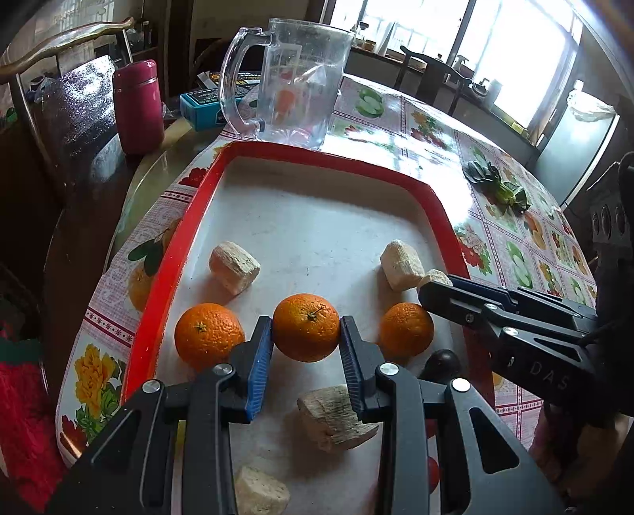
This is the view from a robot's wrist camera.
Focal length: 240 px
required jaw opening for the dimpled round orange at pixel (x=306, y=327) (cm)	3.1
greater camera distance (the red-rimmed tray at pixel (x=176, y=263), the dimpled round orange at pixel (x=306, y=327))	red-rimmed tray
